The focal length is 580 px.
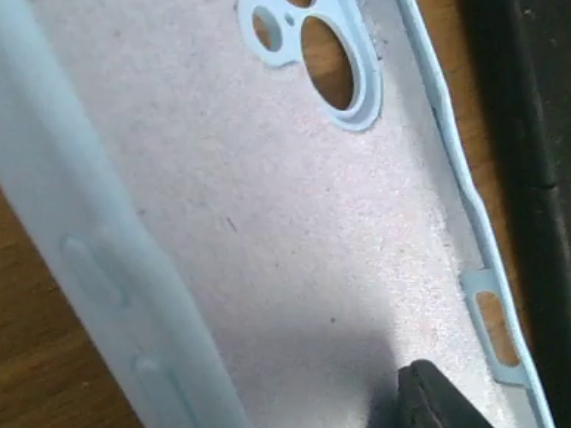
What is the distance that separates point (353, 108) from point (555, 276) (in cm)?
5.9

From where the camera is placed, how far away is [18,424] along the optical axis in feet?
0.28

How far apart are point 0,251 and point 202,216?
0.091 feet

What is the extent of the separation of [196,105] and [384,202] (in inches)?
1.49

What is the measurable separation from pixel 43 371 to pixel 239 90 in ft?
0.16

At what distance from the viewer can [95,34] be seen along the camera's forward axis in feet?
0.25

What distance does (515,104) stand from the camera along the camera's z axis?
110mm

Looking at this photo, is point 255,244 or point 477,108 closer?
point 255,244

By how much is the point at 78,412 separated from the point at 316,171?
51 mm

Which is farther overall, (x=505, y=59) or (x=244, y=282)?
(x=505, y=59)

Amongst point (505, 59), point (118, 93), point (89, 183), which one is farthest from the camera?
point (505, 59)

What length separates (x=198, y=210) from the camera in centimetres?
8.4

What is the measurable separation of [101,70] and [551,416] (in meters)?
0.12

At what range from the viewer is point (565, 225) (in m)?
0.13

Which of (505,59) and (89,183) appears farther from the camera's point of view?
(505,59)

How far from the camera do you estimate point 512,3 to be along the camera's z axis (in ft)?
0.34

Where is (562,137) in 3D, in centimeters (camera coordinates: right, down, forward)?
(6.1, -1.7, 12.3)

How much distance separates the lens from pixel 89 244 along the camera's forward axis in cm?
5.7

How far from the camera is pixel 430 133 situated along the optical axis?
106mm

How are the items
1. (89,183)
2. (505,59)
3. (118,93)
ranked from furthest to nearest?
1. (505,59)
2. (118,93)
3. (89,183)

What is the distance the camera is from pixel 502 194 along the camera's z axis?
123 millimetres

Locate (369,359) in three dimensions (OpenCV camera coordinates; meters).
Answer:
(0.014, 0.025, 0.099)

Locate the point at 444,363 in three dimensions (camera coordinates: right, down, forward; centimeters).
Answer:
(3.1, 2.9, 11.0)
